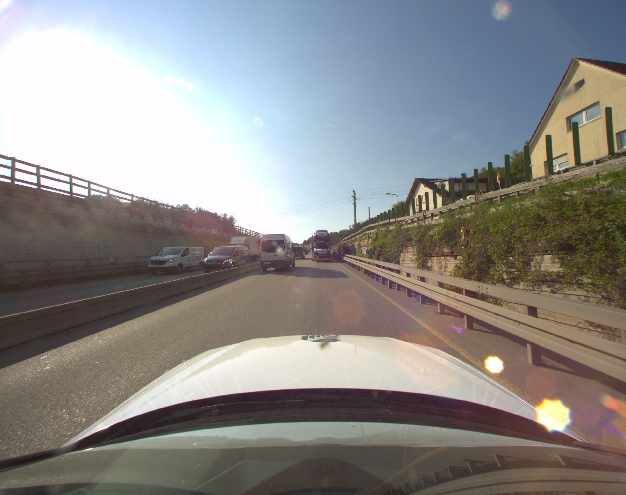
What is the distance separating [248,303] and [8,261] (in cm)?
1341

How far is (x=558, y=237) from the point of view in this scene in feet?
13.6

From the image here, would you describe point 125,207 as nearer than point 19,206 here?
No

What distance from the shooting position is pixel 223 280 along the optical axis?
39.1 ft

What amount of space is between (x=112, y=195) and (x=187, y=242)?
40.0 feet

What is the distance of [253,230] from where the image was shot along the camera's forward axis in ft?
182

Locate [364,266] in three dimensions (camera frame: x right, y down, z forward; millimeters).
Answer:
(2678, 1128, 13285)

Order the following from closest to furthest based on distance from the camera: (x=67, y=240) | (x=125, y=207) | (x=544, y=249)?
(x=544, y=249)
(x=67, y=240)
(x=125, y=207)

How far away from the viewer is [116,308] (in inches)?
228

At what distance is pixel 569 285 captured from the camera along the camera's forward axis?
396 cm

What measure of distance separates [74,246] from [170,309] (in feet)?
51.4

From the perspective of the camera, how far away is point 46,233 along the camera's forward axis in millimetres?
13884

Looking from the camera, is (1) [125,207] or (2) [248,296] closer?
(2) [248,296]

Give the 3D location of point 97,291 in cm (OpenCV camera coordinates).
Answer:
(-865, 176, 923)

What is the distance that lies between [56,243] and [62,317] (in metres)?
14.9

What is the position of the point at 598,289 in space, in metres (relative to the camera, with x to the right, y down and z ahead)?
(4.36, 0.67, 3.64)

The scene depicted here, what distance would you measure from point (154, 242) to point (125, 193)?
5980 millimetres

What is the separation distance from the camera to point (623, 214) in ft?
11.1

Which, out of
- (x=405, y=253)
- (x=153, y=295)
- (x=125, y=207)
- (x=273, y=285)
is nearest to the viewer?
(x=153, y=295)

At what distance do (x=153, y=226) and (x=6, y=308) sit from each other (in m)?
16.6

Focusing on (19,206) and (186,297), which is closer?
(186,297)

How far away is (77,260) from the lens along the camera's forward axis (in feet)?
46.6

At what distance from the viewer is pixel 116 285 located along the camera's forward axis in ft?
35.3
